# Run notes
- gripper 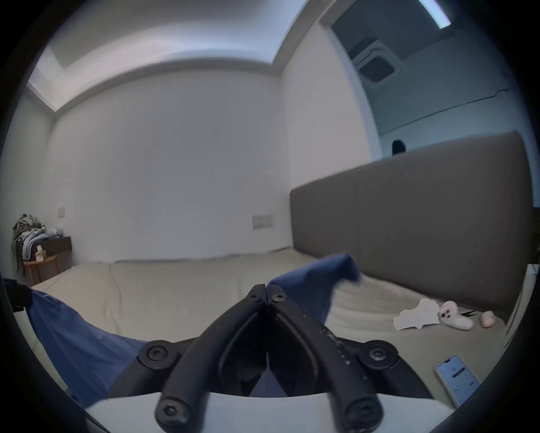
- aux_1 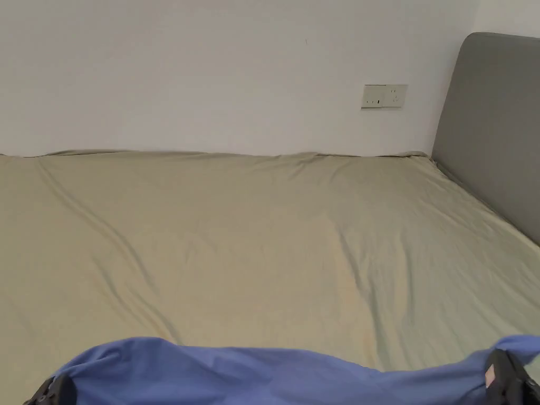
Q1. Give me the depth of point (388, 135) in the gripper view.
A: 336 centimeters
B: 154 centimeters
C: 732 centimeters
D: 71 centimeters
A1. A

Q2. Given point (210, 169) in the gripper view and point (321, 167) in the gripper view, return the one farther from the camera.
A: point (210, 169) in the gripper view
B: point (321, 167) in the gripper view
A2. A

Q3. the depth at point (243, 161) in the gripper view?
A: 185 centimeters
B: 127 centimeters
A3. B

